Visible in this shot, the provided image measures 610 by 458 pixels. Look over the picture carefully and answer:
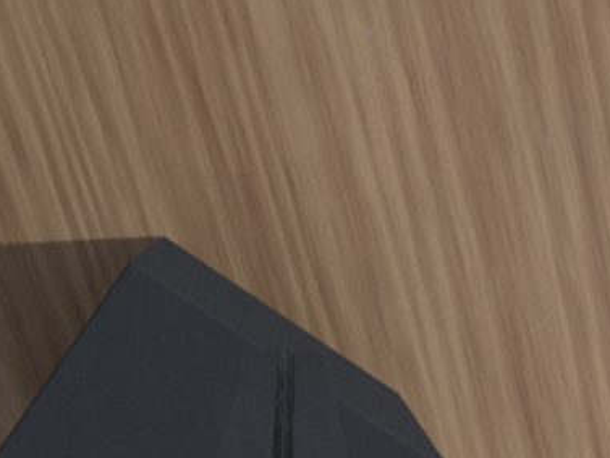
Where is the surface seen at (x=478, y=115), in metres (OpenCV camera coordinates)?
(0.061, -0.040, 0.183)

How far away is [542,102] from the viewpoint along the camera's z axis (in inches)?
7.30

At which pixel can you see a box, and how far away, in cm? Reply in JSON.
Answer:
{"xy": [169, 413], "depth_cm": 13.1}

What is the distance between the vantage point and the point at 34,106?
168mm

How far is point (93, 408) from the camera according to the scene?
129 mm

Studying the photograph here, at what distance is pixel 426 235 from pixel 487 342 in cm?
4.7

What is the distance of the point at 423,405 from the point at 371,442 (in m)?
0.062

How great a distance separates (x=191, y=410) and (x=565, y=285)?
14.3cm

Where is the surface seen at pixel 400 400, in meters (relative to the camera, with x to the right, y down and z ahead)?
(0.034, 0.060, 0.181)

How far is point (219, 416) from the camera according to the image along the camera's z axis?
0.132m

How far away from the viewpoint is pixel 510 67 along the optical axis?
183 mm

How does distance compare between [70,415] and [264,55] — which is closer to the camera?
[70,415]

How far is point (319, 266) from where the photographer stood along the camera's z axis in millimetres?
183

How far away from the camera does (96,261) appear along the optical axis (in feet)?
0.574

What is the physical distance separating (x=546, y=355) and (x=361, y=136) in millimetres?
108

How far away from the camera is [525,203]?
189mm
